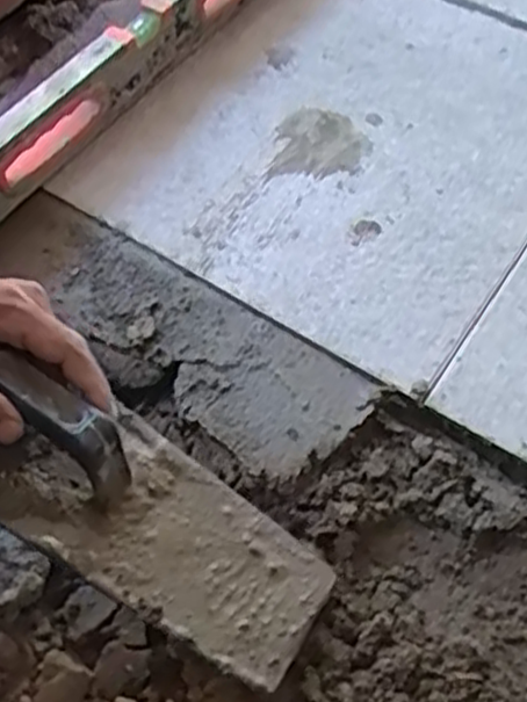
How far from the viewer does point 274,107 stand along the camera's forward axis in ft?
2.43

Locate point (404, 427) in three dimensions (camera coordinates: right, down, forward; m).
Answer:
(0.099, 0.054, 0.586)

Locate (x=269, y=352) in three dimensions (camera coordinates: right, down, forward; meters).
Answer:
(0.005, 0.001, 0.614)

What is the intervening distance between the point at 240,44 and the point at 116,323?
1.031 feet

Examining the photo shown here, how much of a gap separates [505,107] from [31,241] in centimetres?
42.0

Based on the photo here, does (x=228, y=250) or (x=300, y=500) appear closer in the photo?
(x=300, y=500)

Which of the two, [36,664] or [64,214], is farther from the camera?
[64,214]

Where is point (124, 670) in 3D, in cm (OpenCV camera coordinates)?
(-8.9, 20.6, 55.2)

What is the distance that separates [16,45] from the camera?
85.2 cm

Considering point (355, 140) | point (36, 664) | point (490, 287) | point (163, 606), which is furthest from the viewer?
point (355, 140)

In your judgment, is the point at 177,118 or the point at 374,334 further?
the point at 177,118

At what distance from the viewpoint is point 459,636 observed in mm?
531

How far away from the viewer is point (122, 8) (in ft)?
2.74

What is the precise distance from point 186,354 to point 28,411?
0.531ft

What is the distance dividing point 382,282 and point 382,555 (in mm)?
200

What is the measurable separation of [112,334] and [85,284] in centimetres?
5.1

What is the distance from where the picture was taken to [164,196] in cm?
69.1

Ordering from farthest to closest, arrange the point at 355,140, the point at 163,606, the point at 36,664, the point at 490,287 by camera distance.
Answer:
1. the point at 355,140
2. the point at 490,287
3. the point at 36,664
4. the point at 163,606

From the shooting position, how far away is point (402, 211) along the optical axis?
662 mm

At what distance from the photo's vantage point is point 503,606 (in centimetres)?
54.3

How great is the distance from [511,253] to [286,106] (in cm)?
24.4

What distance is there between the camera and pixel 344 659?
525mm

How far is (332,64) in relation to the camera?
2.472 feet
